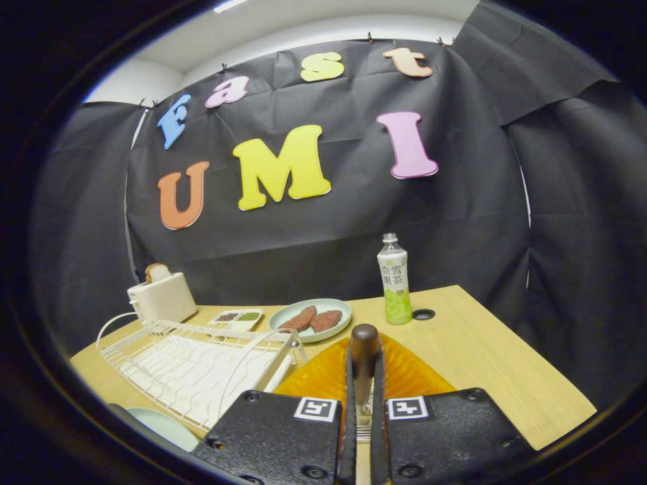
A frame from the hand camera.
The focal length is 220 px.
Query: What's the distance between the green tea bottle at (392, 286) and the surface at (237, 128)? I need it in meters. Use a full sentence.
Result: The straight-line distance between the green tea bottle at (392, 286) and the surface at (237, 128) is 0.890 meters.
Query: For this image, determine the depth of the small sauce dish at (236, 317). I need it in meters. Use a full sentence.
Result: The photo places the small sauce dish at (236, 317) at a depth of 0.582 meters.
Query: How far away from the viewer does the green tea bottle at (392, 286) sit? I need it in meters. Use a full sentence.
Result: The photo places the green tea bottle at (392, 286) at a depth of 0.413 meters.
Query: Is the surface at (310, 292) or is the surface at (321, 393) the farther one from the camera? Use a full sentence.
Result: Between the surface at (310, 292) and the surface at (321, 393), the greater distance from the camera belongs to the surface at (310, 292).
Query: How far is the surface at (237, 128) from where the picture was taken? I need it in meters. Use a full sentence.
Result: The estimated depth of the surface at (237, 128) from the camera is 0.762 meters.
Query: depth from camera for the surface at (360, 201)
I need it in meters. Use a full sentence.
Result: From the viewpoint of this photo, the surface at (360, 201) is 0.719 meters away.
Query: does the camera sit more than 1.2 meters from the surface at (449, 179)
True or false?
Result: false
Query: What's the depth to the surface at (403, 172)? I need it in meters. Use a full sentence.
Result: The distance from the camera to the surface at (403, 172) is 0.673 meters.
